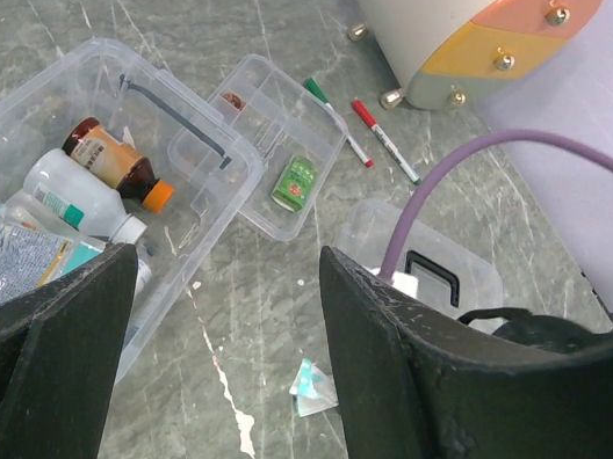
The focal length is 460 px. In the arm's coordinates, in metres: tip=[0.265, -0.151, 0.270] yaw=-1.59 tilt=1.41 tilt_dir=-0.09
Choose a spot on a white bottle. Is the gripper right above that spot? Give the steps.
White bottle: pixel (74, 195)
Going straight down, the gripper lands at: (148, 346)
Error right in the image ≈ -0.057 m
Error up in the image ≈ 0.127 m
Image right, in the arm's axes = (cos(yaw), sin(yaw)) = (cos(-1.59), sin(-1.59)) = (-0.019, -1.000)
Image up, in the arm's axes = (-sin(yaw), cos(yaw)) = (1.000, -0.019)
Move = error right * image right + error up * image up = -0.057 * (-0.019, -1.000) + 0.127 * (1.000, -0.019) = (0.128, 0.055) m
Goal = tip + move = (0.265, -0.151) + (0.128, 0.055) = (0.393, -0.096) m
Length of the move = sqrt(0.128^2 + 0.055^2) = 0.139 m
Lined up (within 0.02 m)? 0.139 >= 0.02, so no
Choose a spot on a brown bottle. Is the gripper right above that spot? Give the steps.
Brown bottle: pixel (113, 161)
Going straight down, the gripper lands at: (148, 346)
Error right in the image ≈ -0.033 m
Error up in the image ≈ 0.167 m
Image right, in the arm's axes = (cos(yaw), sin(yaw)) = (cos(-1.59), sin(-1.59)) = (-0.019, -1.000)
Image up, in the arm's axes = (-sin(yaw), cos(yaw)) = (1.000, -0.019)
Move = error right * image right + error up * image up = -0.033 * (-0.019, -1.000) + 0.167 * (1.000, -0.019) = (0.168, 0.030) m
Goal = tip + move = (0.265, -0.151) + (0.168, 0.030) = (0.433, -0.121) m
Length of the move = sqrt(0.168^2 + 0.030^2) = 0.171 m
Lined up (within 0.02 m)? 0.171 >= 0.02, so no
